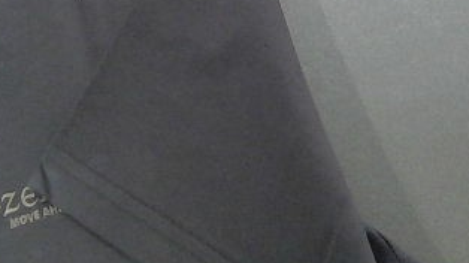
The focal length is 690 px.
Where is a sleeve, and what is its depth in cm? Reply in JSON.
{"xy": [191, 157], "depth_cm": 30.2}
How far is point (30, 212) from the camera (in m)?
0.316
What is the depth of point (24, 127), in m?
0.326
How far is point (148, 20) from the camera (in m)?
0.322
